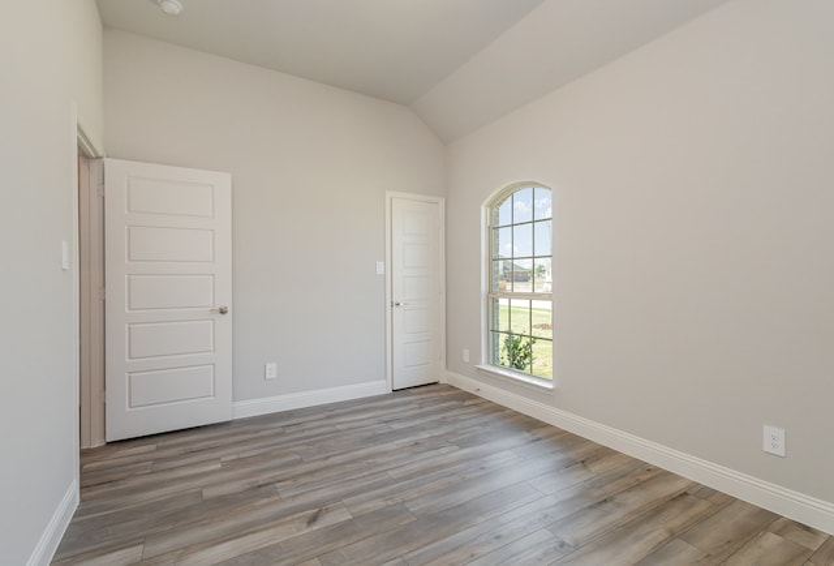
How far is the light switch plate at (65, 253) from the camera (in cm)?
200.8
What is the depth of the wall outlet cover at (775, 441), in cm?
209.0
